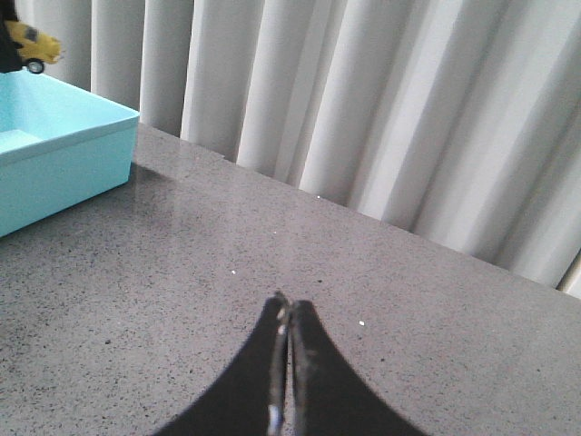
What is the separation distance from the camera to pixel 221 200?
25.44 inches

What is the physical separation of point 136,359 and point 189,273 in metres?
0.125

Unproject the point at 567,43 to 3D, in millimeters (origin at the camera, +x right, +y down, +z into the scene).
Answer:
(321, -194, 526)

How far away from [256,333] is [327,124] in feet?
1.949

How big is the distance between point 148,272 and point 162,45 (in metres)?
0.422

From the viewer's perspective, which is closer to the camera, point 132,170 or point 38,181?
point 38,181

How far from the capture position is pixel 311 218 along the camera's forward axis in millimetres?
660

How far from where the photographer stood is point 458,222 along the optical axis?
2.187ft

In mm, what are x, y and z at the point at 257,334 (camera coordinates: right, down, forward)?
(-8, 26, 92)

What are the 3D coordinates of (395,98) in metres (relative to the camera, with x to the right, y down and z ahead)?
(0.144, -0.156, 0.634)

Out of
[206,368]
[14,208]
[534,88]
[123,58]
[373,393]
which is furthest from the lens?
[123,58]

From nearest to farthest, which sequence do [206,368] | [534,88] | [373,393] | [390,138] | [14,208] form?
[373,393] → [206,368] → [14,208] → [534,88] → [390,138]

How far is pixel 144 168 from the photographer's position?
2.235ft

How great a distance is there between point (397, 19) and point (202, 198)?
361 mm

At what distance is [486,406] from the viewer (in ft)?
1.381

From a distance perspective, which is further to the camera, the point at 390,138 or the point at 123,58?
the point at 123,58

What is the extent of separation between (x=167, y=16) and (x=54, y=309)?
1.632ft

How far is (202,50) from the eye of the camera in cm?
69.2

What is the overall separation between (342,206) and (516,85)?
0.293 metres

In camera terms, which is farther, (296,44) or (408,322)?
(296,44)

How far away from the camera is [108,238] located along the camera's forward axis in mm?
516

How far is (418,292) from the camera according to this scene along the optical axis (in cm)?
55.4

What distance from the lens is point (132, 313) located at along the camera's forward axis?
0.426 meters
